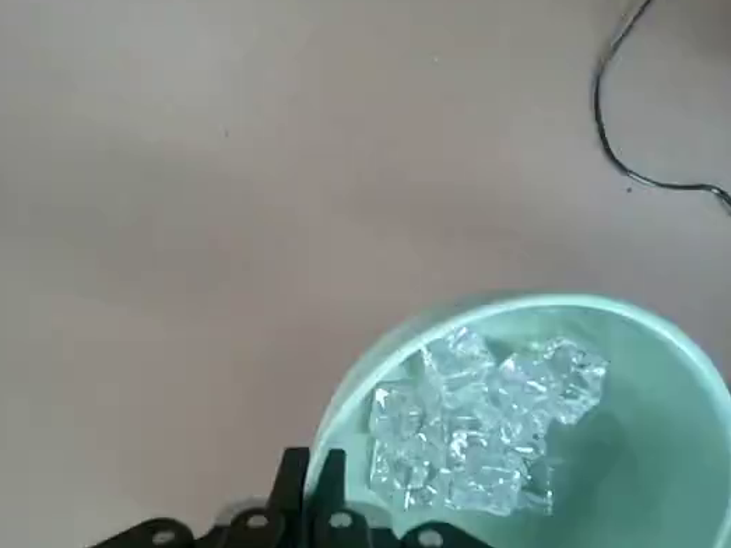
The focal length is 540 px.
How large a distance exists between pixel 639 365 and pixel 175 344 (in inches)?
14.06

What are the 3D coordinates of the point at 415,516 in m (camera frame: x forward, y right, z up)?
(0.189, 0.018, -0.086)

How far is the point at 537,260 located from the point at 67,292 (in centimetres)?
37.0

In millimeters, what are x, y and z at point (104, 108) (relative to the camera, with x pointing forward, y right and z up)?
(388, -188, 119)

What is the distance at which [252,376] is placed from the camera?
44.0 centimetres

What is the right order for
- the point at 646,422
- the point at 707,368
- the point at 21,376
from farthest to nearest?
the point at 21,376 > the point at 646,422 > the point at 707,368

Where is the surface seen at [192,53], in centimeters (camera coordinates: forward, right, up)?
(38.1, -12.2, 15.4)

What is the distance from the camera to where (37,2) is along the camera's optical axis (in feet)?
1.22

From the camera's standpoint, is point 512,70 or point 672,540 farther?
point 512,70

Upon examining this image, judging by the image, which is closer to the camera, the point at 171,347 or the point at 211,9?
the point at 211,9

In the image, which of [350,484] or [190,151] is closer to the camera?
[350,484]

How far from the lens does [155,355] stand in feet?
1.42

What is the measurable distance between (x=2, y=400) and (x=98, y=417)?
0.08 meters

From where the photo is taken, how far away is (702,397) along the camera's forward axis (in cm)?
15.5

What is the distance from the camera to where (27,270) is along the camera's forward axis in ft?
1.36

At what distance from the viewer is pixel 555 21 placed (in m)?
0.38

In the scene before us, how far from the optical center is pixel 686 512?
16.0 centimetres

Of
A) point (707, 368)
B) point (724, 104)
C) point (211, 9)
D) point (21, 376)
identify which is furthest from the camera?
point (21, 376)

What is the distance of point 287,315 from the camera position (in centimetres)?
42.8

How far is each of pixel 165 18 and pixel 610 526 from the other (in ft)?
1.29

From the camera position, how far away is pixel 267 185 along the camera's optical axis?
0.40 meters

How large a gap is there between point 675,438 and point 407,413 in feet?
0.27

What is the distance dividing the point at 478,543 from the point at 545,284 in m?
0.35
